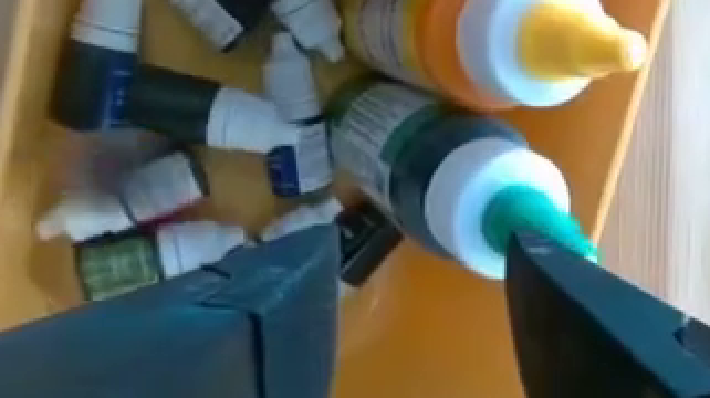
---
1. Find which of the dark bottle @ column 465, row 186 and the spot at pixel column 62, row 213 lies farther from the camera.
spot at pixel column 62, row 213
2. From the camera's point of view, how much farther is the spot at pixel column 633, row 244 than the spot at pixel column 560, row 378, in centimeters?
19.3
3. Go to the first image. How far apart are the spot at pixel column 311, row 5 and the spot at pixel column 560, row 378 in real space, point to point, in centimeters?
13.4
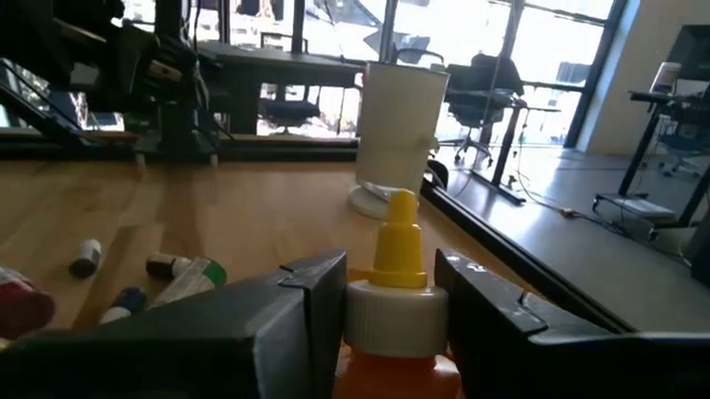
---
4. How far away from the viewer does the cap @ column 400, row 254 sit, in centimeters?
9.0
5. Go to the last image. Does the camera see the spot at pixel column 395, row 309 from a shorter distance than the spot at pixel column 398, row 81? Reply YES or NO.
YES.
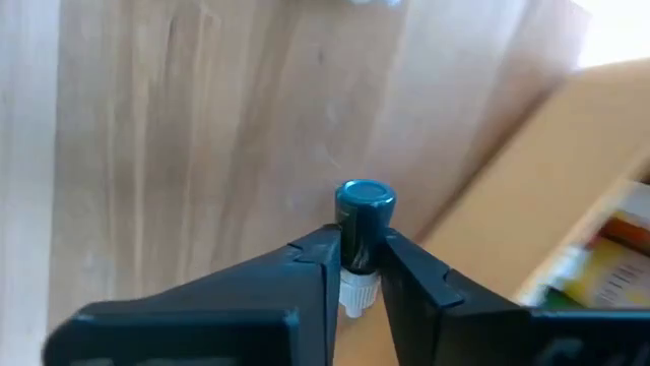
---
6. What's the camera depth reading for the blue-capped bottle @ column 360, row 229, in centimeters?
9.2
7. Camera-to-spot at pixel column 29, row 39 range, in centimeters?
7.5
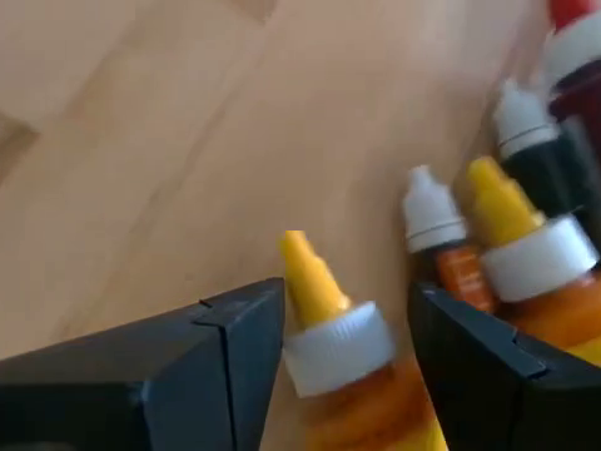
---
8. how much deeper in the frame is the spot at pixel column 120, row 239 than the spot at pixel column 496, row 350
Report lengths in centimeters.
5.0
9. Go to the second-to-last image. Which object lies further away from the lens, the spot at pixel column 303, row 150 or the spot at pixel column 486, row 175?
spot at pixel column 486, row 175
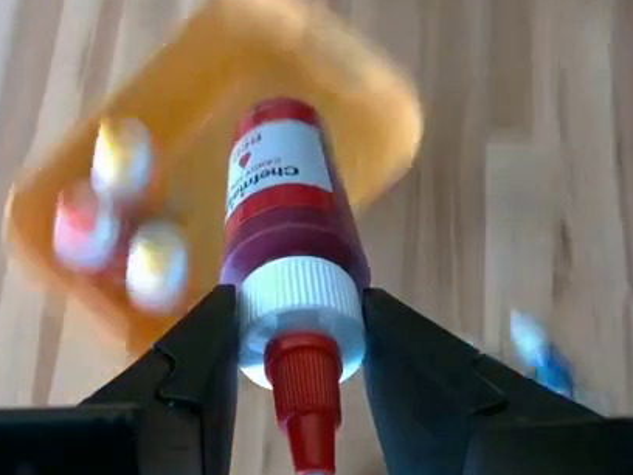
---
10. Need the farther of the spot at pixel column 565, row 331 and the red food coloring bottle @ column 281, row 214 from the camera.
spot at pixel column 565, row 331
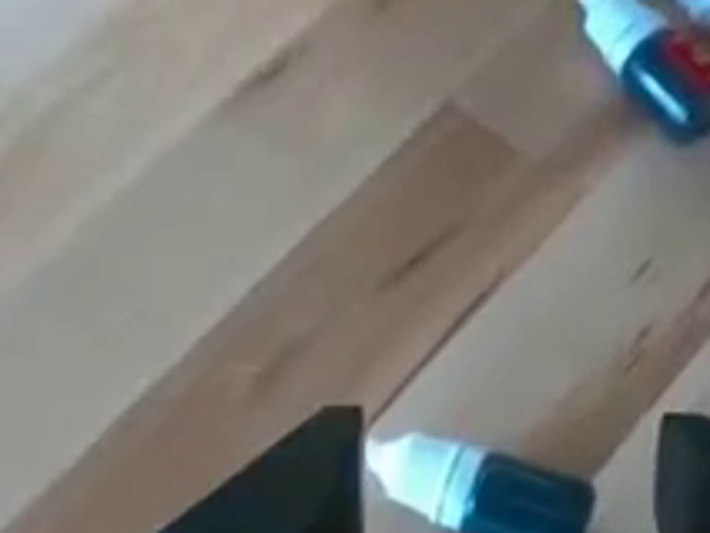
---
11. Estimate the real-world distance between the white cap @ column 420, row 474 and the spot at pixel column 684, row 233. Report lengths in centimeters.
9.1
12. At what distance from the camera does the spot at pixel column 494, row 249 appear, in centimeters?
26.1
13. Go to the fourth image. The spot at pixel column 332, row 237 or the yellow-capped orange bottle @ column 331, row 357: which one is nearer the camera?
yellow-capped orange bottle @ column 331, row 357
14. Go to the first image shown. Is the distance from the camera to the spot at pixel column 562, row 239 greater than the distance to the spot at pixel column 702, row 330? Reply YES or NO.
YES.
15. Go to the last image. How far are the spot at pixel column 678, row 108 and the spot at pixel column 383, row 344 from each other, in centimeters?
9.2
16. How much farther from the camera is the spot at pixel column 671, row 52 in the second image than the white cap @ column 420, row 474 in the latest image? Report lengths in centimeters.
244.1
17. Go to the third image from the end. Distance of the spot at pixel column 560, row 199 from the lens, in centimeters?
11.5
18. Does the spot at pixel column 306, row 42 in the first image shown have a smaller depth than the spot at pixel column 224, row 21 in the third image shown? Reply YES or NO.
NO.
